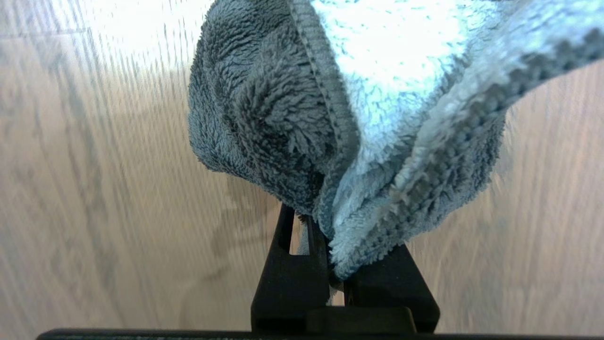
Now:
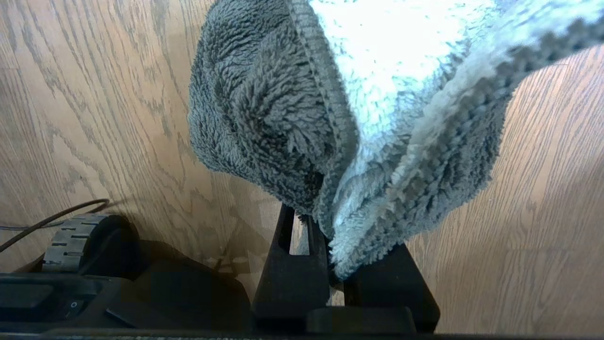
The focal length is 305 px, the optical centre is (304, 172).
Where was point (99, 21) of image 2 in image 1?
[33, 284]
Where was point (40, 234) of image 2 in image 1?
out of view
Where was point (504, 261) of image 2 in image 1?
out of view
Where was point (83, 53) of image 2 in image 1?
[13, 317]
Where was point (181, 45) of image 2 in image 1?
[136, 299]
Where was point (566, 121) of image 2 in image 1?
out of view
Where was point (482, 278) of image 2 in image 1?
out of view
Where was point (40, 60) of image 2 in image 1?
out of view
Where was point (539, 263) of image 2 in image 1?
out of view
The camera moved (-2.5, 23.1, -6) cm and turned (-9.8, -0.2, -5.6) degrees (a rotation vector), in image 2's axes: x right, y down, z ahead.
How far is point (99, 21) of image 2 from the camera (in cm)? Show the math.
Same point in image 1: (33, 284)
Lens distortion: small
Without the rotation = (33, 284) rotated by (9.8, 0.2, 5.6) degrees = (39, 202)
Shift in y = 202 - 21 = 181 px
Pixels from centre = 202 - 172 = 30 px
Depth = (focal length * move down - pixels from centre * move ahead) / shift = (305 * 23.1 - 30 * (-6)) / 181 = (7045.5 - (-180)) / 181 = 7225.5 / 181 = 39.9 cm
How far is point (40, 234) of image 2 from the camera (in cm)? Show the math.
Same point in image 1: out of view, so can't triangulate
Estimated depth ≈ 53.1 cm
